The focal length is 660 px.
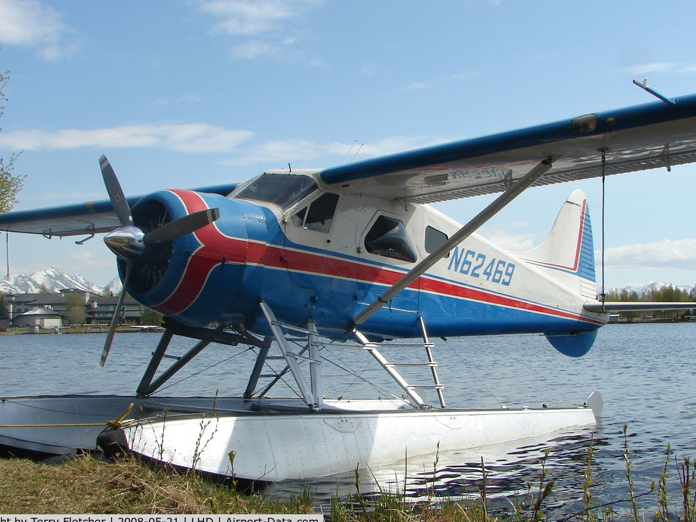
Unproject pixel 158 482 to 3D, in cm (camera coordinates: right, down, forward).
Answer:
(-131, 153, 456)

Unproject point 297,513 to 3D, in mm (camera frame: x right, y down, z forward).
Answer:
(-324, 1622, 4239)

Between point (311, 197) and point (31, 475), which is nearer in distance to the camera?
point (31, 475)

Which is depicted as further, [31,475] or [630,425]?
[630,425]

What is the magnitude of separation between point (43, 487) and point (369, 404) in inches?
250

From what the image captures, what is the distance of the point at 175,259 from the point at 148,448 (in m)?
1.86

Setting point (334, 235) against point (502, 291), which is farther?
point (502, 291)

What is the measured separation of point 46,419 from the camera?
25.9 ft

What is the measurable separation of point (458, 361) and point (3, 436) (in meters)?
22.8

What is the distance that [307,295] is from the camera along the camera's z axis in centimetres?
767

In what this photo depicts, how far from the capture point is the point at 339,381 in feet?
63.5

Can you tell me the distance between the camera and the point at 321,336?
820 cm

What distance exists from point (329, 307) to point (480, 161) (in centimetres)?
245

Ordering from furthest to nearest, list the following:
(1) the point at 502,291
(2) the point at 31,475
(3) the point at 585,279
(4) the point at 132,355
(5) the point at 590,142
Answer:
1. (4) the point at 132,355
2. (3) the point at 585,279
3. (1) the point at 502,291
4. (5) the point at 590,142
5. (2) the point at 31,475

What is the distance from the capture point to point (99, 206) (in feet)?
33.2

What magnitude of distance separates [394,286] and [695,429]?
5.86 meters

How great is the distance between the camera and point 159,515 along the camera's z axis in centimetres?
384

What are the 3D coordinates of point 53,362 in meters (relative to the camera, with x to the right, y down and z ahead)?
(-13.64, 4.69, 30.59)

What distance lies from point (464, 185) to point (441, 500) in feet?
14.9

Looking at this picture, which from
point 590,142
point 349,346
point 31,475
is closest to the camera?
point 31,475

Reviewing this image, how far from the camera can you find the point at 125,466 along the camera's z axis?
4.94 m

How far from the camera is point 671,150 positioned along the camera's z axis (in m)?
7.09

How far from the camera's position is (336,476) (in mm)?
7043
